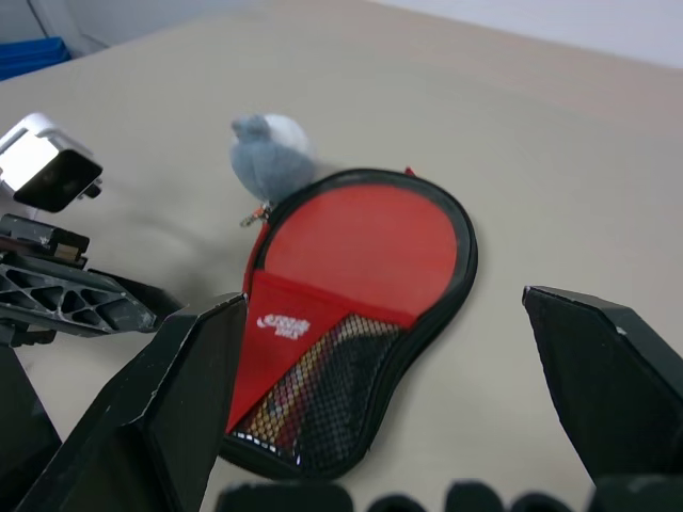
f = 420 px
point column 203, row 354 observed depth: 7 cm.
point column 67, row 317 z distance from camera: 19 cm.
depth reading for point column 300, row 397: 24 cm.
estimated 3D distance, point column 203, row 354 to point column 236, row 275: 25 cm.
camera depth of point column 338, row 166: 40 cm.
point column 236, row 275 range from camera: 32 cm.
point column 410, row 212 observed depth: 35 cm.
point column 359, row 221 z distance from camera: 35 cm.
